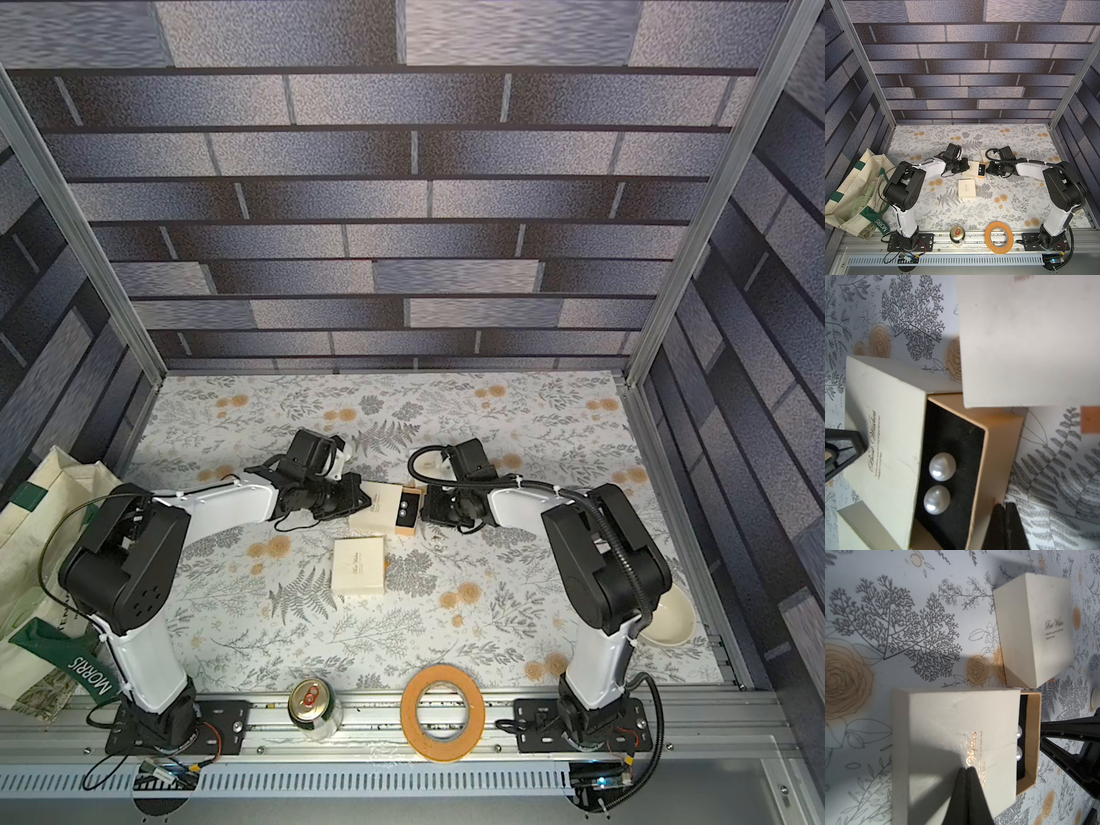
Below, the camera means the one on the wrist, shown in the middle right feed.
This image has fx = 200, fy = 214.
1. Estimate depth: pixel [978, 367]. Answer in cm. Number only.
7.4
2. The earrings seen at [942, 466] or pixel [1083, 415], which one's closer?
pixel [1083, 415]
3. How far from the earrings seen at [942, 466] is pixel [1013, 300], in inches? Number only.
3.6
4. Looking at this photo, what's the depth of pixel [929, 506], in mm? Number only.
126
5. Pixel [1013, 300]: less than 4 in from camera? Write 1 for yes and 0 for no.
1
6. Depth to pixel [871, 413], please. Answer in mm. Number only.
143
